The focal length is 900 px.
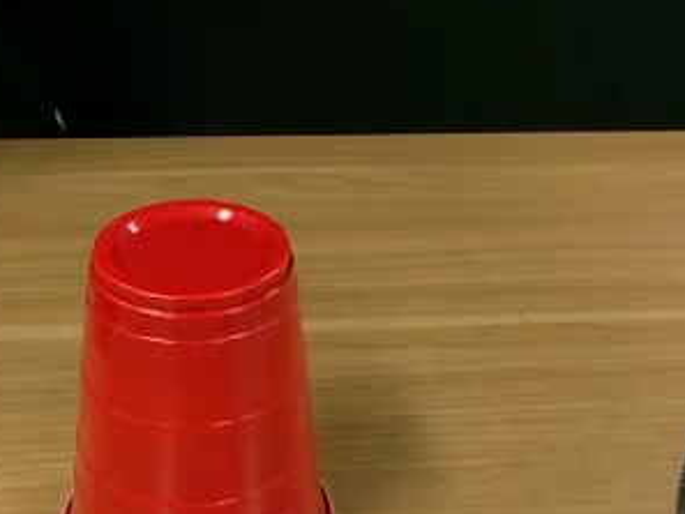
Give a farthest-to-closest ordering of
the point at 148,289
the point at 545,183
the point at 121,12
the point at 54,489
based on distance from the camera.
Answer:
the point at 121,12 → the point at 545,183 → the point at 54,489 → the point at 148,289

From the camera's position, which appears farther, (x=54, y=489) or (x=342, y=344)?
(x=342, y=344)

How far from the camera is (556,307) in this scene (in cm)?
46.8

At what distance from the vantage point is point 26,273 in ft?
1.52

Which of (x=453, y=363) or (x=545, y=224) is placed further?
(x=545, y=224)

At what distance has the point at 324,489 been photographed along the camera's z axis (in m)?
0.35

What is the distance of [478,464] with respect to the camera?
369 mm

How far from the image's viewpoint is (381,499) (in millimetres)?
351

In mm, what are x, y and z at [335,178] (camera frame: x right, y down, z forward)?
(-5, -52, 583)

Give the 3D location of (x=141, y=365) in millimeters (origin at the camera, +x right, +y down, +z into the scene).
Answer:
(-58, 31, 257)

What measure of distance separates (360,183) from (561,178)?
0.13 m

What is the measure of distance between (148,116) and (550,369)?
1.352 feet

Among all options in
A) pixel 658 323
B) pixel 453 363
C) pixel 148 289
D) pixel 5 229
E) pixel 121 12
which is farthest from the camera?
pixel 121 12

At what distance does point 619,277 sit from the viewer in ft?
1.63

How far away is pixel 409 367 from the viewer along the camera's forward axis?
0.42 meters

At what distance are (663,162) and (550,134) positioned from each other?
0.08 meters

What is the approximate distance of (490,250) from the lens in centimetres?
51.5

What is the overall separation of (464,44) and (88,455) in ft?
1.97

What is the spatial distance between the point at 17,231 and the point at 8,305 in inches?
3.06

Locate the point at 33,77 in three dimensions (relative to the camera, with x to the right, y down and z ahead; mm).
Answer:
(-231, -134, 640)

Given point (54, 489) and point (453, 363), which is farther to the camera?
point (453, 363)

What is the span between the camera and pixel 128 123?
704 mm

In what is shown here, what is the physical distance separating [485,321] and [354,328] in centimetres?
6.5
